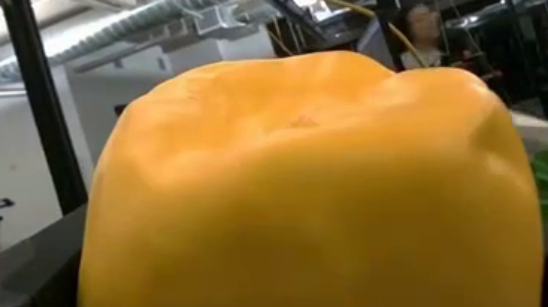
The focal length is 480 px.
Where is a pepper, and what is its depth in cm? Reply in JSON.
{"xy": [314, 236], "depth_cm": 6.2}
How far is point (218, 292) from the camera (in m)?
0.062
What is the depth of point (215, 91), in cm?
8.2
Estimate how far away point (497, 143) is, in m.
0.067
